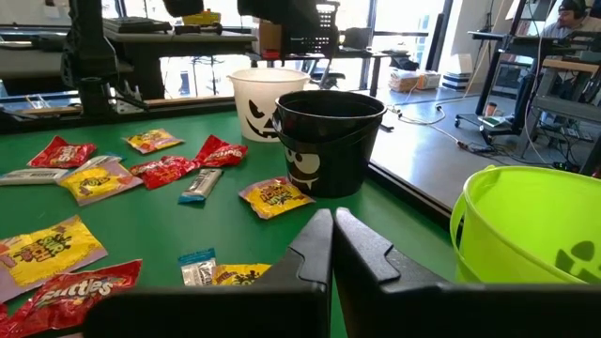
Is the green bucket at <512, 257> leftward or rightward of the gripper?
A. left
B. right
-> B
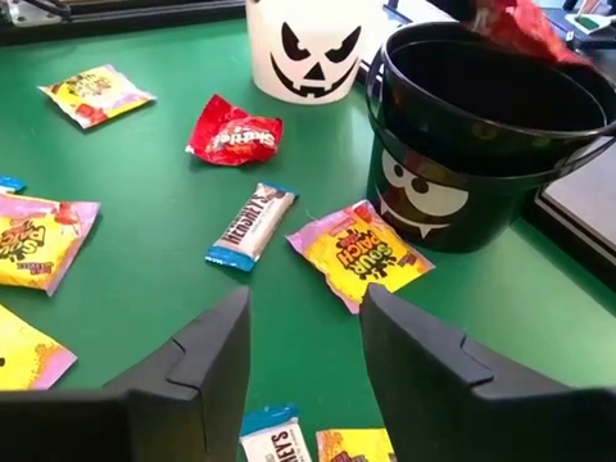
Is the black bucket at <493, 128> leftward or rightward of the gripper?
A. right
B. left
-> A
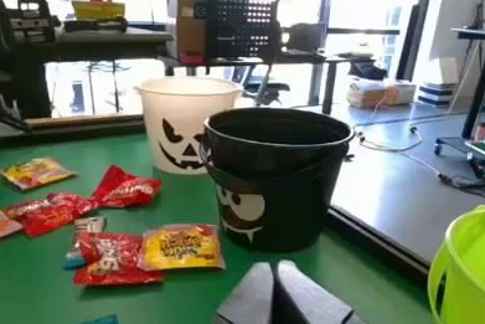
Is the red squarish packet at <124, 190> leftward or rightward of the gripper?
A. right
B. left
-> B
